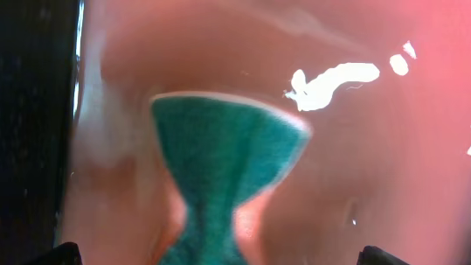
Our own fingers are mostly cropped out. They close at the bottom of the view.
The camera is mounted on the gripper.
> Sighting down the gripper, is the green sponge within 10 mm of that line?
No.
